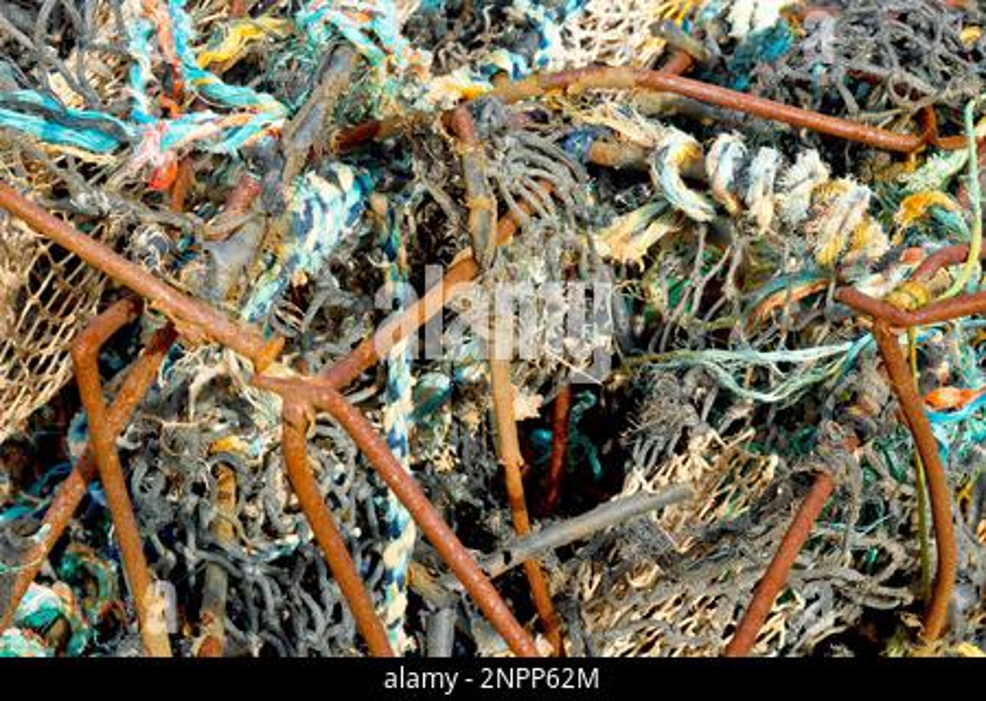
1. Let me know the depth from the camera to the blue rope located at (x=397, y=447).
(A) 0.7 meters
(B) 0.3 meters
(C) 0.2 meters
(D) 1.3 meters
D
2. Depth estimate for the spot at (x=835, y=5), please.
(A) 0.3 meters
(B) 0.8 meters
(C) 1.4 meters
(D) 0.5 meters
C
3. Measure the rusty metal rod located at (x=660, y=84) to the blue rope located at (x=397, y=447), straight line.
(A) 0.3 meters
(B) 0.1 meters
A
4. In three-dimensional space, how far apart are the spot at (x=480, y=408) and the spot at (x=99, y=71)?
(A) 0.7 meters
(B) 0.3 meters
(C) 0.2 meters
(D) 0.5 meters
B
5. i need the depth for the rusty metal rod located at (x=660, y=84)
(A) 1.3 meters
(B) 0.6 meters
A
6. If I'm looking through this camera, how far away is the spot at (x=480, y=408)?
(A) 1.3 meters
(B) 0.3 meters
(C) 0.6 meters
A
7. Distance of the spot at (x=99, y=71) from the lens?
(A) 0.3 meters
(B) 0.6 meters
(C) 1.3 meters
C
